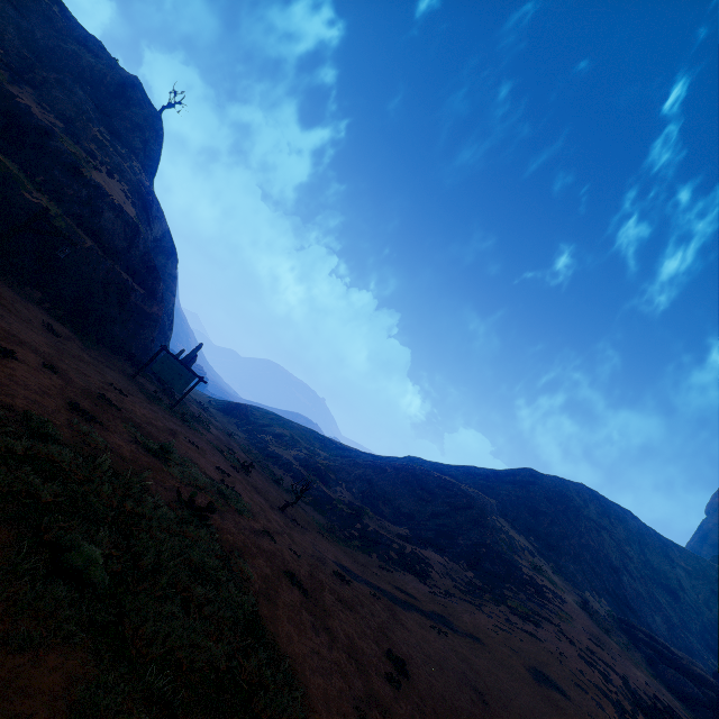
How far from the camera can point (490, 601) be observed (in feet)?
64.2

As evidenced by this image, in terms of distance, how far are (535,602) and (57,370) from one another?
25.5 metres

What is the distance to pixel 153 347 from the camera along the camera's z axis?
2658cm

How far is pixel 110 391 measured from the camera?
11422mm

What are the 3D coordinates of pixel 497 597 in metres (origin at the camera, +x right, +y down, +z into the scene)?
(7.86, 13.57, 20.53)

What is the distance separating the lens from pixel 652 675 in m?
20.7

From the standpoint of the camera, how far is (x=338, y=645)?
22.6 feet

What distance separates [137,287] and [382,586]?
2174 cm

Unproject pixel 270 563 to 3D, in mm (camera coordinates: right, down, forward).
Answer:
(-2019, 4608, 8125)

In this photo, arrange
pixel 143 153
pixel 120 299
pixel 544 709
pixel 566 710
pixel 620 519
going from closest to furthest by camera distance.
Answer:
pixel 544 709 < pixel 566 710 < pixel 120 299 < pixel 143 153 < pixel 620 519

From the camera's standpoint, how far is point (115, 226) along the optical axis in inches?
845

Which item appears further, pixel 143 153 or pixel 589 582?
pixel 143 153

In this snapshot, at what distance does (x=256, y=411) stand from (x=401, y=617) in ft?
157

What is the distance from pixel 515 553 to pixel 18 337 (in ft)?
105

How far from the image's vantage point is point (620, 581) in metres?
35.8

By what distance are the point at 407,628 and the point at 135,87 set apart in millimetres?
52168

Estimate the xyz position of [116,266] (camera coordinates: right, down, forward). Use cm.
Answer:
(-1357, -517, 2006)

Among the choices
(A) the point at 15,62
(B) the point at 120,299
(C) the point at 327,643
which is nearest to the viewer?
(C) the point at 327,643

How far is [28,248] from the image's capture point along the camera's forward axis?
594 inches

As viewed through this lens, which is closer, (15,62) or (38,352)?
(38,352)

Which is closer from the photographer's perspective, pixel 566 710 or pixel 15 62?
pixel 566 710

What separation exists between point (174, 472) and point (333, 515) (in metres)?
19.3

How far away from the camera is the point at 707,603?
44844 mm
